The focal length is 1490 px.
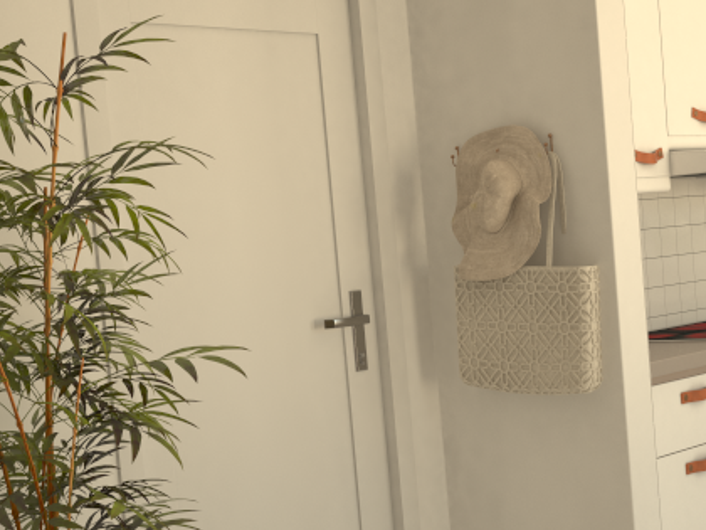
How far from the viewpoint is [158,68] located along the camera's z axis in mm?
3482

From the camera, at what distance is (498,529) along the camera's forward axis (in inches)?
155

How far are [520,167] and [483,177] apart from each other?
100 millimetres

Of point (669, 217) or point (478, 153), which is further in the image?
point (669, 217)

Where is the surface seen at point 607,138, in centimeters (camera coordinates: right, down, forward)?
(62, -31, 363)

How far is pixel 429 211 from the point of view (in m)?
4.04

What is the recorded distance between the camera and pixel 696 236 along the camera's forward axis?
5049 mm

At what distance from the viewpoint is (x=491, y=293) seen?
381 cm

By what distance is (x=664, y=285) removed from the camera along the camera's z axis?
489 cm

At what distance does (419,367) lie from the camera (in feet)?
13.2

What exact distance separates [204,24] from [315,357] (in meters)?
0.86

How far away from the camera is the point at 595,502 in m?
3.72

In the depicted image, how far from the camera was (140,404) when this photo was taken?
2.74 m

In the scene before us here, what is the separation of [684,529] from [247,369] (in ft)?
4.11

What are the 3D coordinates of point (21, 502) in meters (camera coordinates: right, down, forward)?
(-0.53, 0.38, 2.38)

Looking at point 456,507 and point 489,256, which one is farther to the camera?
point 456,507

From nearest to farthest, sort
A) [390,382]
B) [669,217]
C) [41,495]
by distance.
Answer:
[41,495]
[390,382]
[669,217]

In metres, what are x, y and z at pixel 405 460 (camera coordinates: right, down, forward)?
(0.14, 0.52, 3.94)

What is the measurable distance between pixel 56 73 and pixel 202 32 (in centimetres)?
46

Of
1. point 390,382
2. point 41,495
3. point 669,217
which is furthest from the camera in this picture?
point 669,217

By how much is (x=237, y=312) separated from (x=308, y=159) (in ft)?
1.51

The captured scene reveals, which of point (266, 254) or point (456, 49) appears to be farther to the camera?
point (456, 49)

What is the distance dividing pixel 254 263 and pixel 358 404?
50 centimetres
